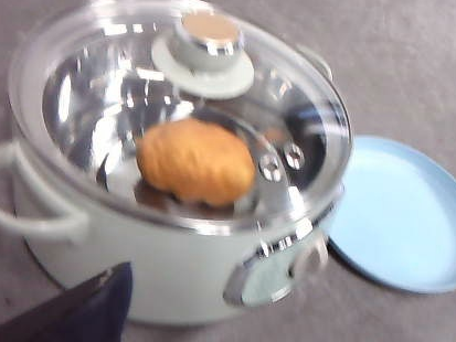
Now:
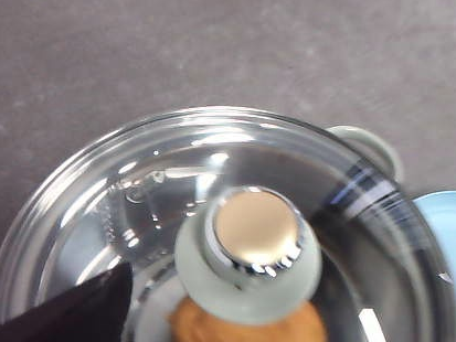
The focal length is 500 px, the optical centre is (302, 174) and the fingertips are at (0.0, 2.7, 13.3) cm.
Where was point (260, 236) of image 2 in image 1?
[213, 33]
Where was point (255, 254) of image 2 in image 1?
[208, 40]
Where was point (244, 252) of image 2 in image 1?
[201, 36]
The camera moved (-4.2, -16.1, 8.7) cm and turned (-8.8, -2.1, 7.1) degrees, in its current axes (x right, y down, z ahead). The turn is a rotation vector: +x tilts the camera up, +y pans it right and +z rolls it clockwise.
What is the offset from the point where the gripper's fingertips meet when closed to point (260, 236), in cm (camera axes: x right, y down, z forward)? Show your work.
In image 1: (213, 33)
Lens distortion: small
With the camera's turn undone = (213, 33) rotated by (8.8, 2.1, -7.1) degrees = (205, -41)
Disparity in y = -41 − 236 = -277 px
Pixels from centre = -41 − 174 = -215 px
Depth = (focal length × move down − pixels from centre × move ahead) ÷ disparity = (500 × (-16.1) − (-215) × 8.7) ÷ (-277) = (-8050 − (-1870.5)) ÷ (-277) = -6179.5 ÷ (-277) = 22.3 cm
Right of the camera = (x − centre x) × depth ÷ focal length = (260 − 302) × 22.3 ÷ 500 = -1.9 cm
Down from the camera = (y − centre y) × depth ÷ focal length = (236 − 174) × 22.3 ÷ 500 = 2.8 cm
From the fingertips = (right, down, depth) − fingertips = (-1.9, 2.8, 22.3) − (0.0, 2.7, 13.3) = (-1.9, 0.1, 9.0) cm
Between the fingers? no
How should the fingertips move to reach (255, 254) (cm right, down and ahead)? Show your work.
In image 1: (208, 40)
Lens distortion: small
With the camera's turn undone = (208, 40) rotated by (8.8, 2.1, -7.1) degrees = (201, -33)
Disparity in y = -33 − 254 = -287 px
Pixels from centre = -33 − 174 = -207 px
Depth = (focal length × move down − pixels from centre × move ahead) ÷ disparity = (500 × (-16.1) − (-207) × 8.7) ÷ (-287) = (-8050 − (-1800.9)) ÷ (-287) = -6249.1 ÷ (-287) = 21.8 cm
Right of the camera = (x − centre x) × depth ÷ focal length = (255 − 302) × 21.8 ÷ 500 = -2.0 cm
Down from the camera = (y − centre y) × depth ÷ focal length = (254 − 174) × 21.8 ÷ 500 = 3.5 cm
From the fingertips = (right, down, depth) − fingertips = (-2.0, 3.5, 21.8) − (0.0, 2.7, 13.3) = (-2.0, 0.8, 8.5) cm
Between the fingers? no
